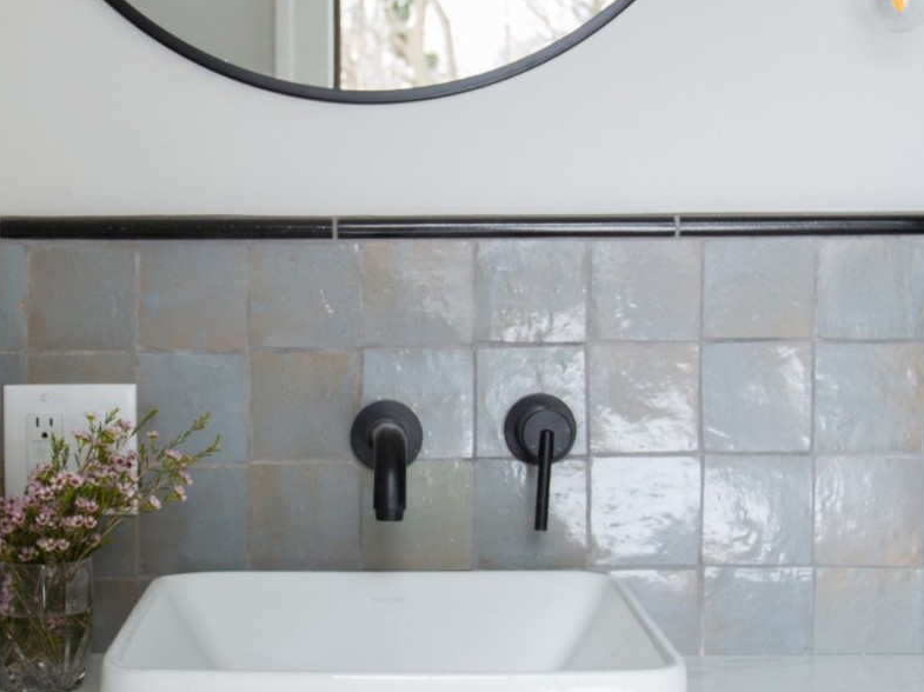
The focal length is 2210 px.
Q: What's the depth to the glass vase seen at (39,626)?
A: 1.81m
Q: What's the real length of the white outlet cover plate, longest dimension?
A: 0.13m
Q: Find the distance between the white outlet cover plate and the camera.
A: 1.95m
